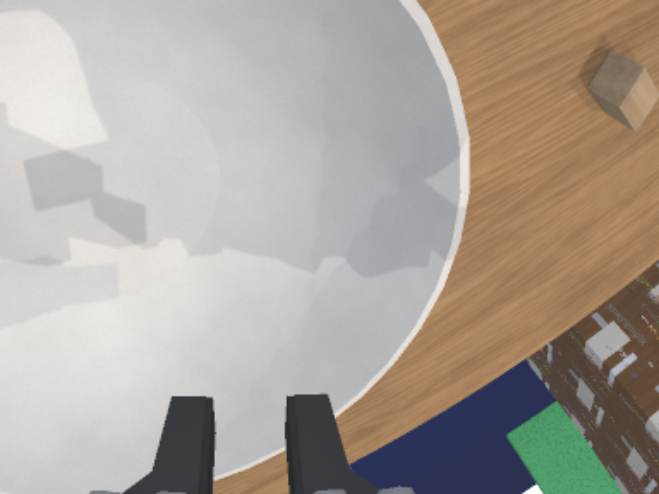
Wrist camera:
### Which of the two, the cube at <623, 90> or the bowl at <95, 172>, is further from the camera?
the cube

### Which of the two, the spot at pixel <493, 386> or the spot at pixel <60, 218>, is further from the camera?
the spot at pixel <493, 386>

### Which of the two, the spot at pixel <649, 331> or the spot at pixel <258, 170>, is further from the camera?
the spot at pixel <649, 331>

### Which of the two, the spot at pixel <69, 482> or the spot at pixel <459, 393>, is further from the camera?
the spot at pixel <459, 393>

### how far away is the spot at pixel <237, 187> from the camera in this shot
(Unit: centimeters)
16.7 cm

